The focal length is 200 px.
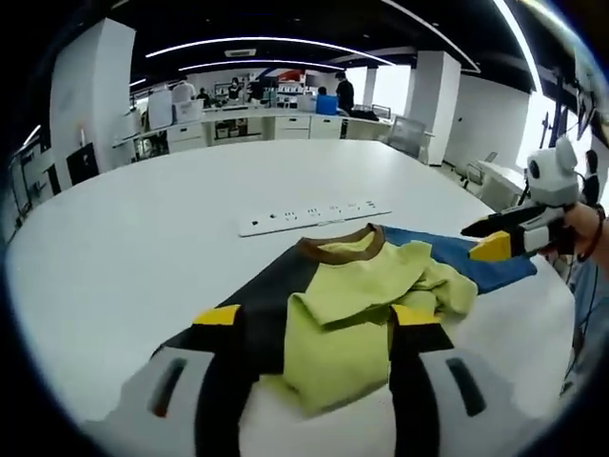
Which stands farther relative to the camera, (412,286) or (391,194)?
(391,194)

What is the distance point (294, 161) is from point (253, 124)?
13.829ft

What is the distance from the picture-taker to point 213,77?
14.185ft

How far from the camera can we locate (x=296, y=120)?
77.36 inches

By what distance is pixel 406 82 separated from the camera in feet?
12.940

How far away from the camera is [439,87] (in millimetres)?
2684

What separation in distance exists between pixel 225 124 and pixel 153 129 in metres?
2.744

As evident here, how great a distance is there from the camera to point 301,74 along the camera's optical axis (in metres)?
4.964

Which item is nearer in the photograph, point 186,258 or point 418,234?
point 186,258

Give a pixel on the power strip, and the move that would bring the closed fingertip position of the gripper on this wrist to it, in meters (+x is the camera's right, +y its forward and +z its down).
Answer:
(314, 216), offset (0.004, 0.230, -0.064)

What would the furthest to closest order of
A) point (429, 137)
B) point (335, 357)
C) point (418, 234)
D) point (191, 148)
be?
point (429, 137) > point (191, 148) > point (418, 234) > point (335, 357)

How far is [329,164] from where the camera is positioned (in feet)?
1.915

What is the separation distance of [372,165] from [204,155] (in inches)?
23.11

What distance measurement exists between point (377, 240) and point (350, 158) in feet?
1.405

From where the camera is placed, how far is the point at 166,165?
0.540 meters

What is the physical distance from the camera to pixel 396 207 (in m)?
0.411

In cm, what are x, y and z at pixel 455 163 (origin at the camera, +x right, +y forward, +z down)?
(346.9, 386.0, -149.4)

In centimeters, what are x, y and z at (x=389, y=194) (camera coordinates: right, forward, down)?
(18.2, 45.5, -7.1)
